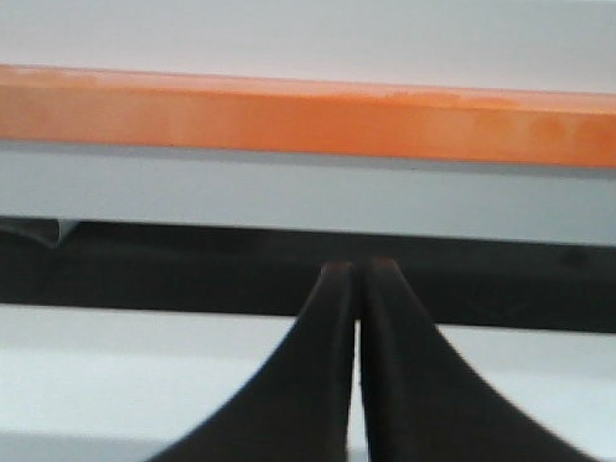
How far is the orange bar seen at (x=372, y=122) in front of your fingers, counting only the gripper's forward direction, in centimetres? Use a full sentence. In the gripper's forward direction, the gap from the tips to the orange bar seen at (x=372, y=122) measures 10.5 cm.
